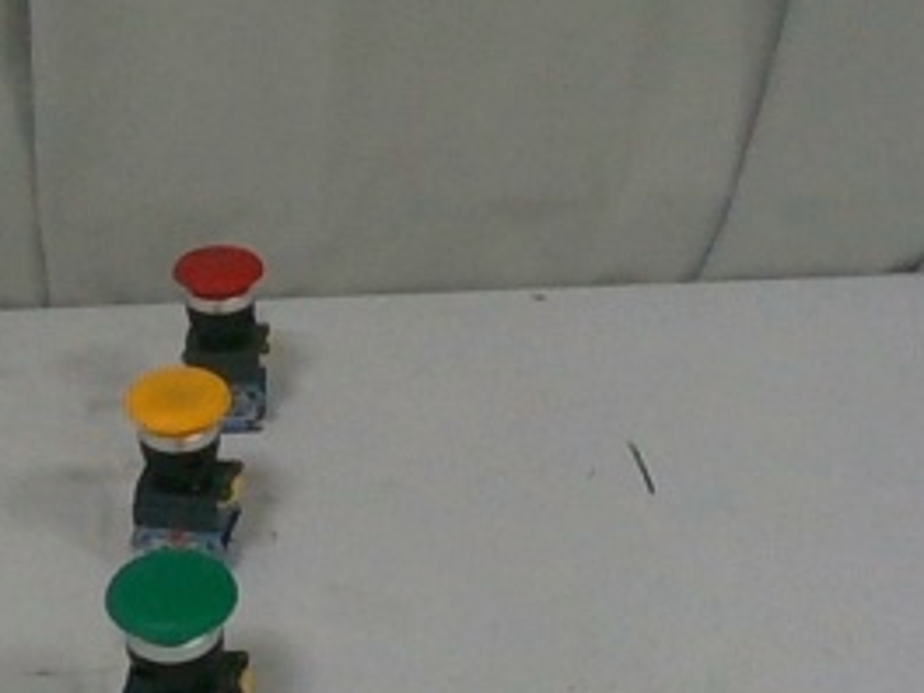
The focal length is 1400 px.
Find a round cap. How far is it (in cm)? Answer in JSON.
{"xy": [180, 400], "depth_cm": 49.8}
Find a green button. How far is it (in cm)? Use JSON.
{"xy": [166, 593], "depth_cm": 40.4}
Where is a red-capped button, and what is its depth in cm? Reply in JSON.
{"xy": [211, 274], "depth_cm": 58.2}
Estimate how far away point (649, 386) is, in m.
0.636
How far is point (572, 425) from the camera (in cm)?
61.2
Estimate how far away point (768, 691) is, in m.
0.468
